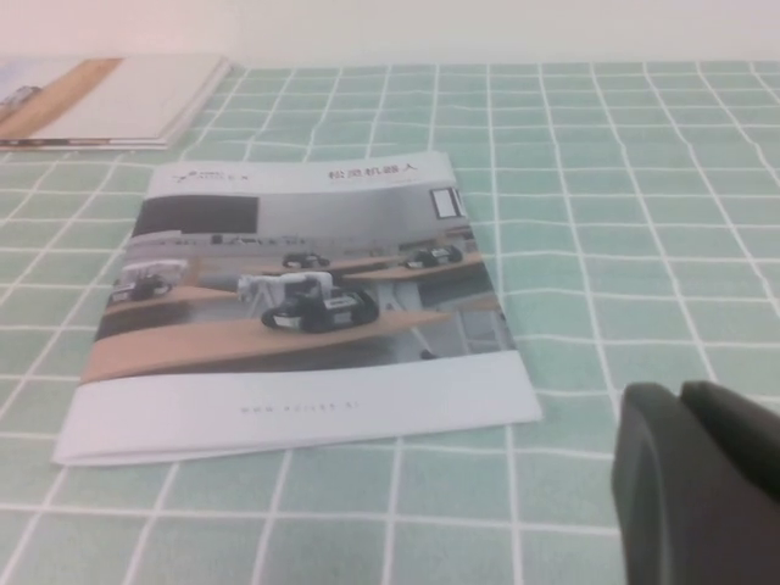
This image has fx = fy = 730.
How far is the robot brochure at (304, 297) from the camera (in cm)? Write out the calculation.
Real span ≈ 21.6 cm
Opposite edges: (101, 320), (500, 276)
Apparent span = √((500 - 101)² + (320 - 276)²) = 401 px
Distance = focal length · real span / apparent span = 730 · 21.6 / 401 = 39.3 cm
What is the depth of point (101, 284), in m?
0.435
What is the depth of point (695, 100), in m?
0.598
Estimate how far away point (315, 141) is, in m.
0.576
